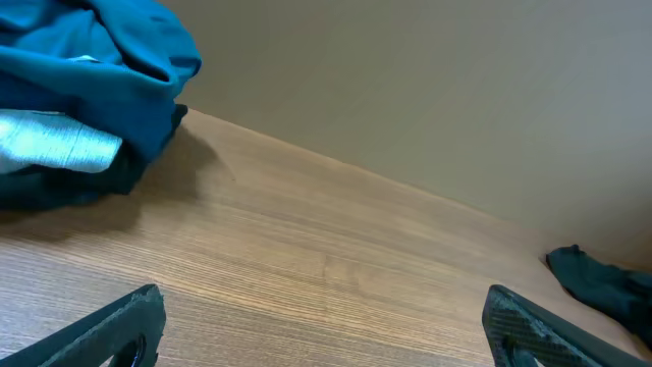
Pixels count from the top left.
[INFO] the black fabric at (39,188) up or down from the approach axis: down
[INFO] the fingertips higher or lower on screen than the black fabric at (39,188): lower
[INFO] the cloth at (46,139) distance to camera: 258 millimetres
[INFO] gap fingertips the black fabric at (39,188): 273 millimetres
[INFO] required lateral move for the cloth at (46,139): left
